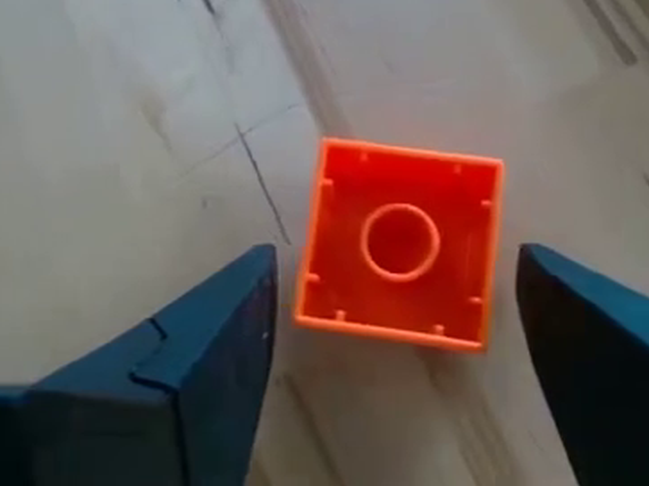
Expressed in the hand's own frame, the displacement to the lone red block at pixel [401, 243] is 0.1 inches to the left, 0.3 inches up and 0.2 inches back.
